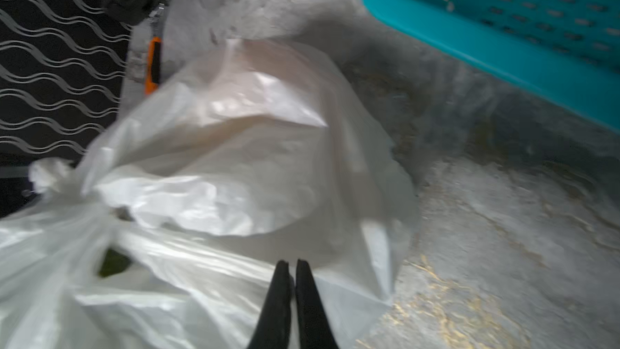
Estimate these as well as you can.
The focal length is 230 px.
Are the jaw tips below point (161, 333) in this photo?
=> No.
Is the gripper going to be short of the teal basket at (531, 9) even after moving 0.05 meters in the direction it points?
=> yes
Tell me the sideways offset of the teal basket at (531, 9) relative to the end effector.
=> The side offset from the fingertips to the teal basket at (531, 9) works out to 15.8 centimeters right.
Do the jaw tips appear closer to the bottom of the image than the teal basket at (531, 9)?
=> Yes.
